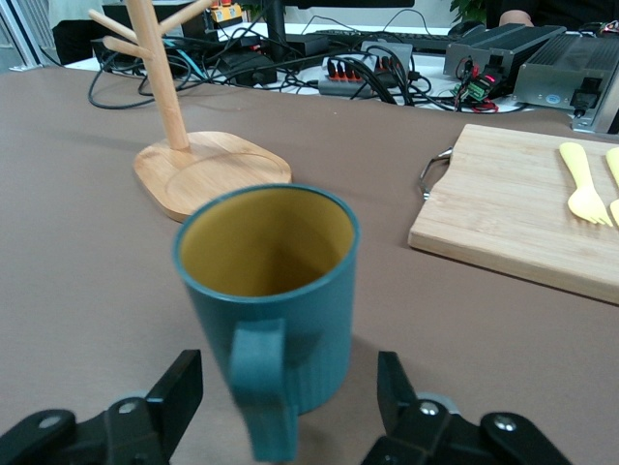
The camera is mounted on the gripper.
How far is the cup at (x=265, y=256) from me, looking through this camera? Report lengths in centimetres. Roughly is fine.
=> roughly 22cm
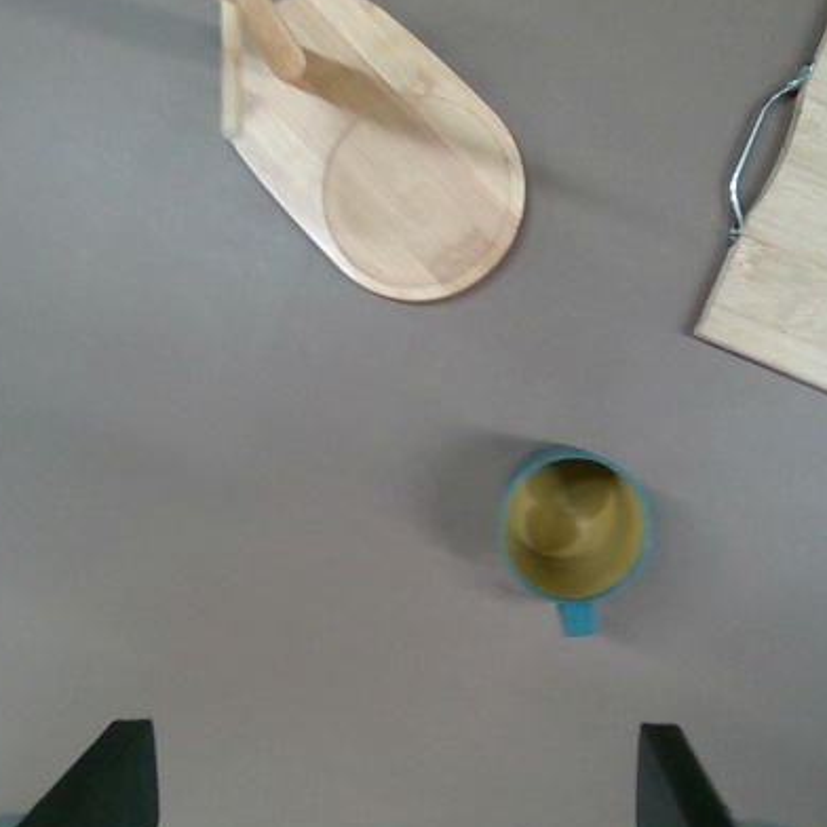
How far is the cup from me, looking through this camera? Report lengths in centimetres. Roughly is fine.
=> roughly 53cm
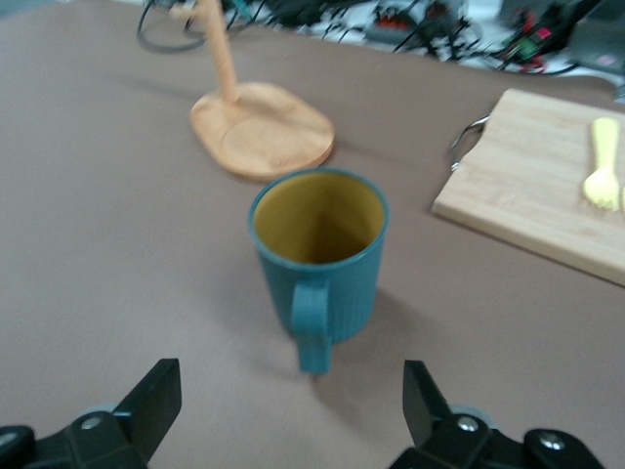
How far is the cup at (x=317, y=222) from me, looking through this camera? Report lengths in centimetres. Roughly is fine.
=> roughly 28cm
